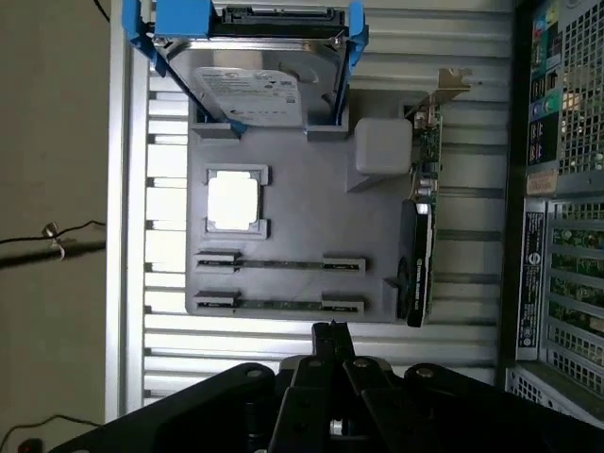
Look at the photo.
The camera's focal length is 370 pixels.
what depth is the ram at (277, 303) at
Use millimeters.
About 327 millimeters
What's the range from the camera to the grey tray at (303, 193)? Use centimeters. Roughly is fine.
About 33 centimeters
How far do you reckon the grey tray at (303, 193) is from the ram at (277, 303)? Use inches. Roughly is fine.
About 4 inches
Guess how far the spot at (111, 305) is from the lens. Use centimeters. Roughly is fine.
About 34 centimeters
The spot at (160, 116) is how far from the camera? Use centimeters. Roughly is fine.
About 34 centimeters
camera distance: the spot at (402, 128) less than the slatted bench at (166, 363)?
Yep
